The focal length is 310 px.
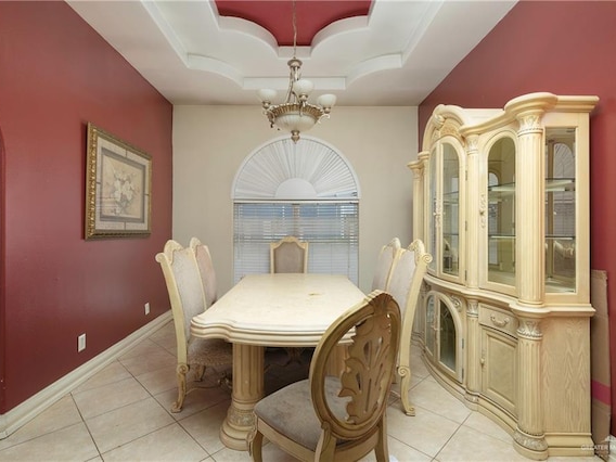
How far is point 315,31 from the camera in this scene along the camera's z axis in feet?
9.46

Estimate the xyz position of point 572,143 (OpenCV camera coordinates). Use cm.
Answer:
(142, -47, 173)

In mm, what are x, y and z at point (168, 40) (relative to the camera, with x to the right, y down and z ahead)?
(-1196, -1629, 2606)

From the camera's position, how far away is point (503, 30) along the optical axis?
240 cm

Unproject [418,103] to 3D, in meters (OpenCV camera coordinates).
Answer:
(1.40, -1.63, 4.01)

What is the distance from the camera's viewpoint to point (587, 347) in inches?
66.0

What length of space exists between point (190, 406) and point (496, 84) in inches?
128

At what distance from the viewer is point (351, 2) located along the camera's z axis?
2537 millimetres

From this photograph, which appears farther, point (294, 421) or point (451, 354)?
point (451, 354)

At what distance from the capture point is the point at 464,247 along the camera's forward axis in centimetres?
212

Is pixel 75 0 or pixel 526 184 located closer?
pixel 526 184

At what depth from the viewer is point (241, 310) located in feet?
5.47

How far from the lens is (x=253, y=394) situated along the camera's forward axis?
1684mm

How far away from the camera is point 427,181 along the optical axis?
2694mm

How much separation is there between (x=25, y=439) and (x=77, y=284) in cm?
98

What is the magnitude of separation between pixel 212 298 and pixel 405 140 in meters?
3.11

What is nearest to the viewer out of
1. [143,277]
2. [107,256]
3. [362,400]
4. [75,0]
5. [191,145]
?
[362,400]

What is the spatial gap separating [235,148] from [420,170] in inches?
90.7

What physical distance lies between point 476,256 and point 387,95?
2485 mm

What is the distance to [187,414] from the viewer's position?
1.88 m

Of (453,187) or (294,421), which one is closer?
(294,421)

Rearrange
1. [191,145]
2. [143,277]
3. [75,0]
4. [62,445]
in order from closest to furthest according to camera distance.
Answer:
1. [62,445]
2. [75,0]
3. [143,277]
4. [191,145]

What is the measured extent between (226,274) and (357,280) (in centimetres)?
173
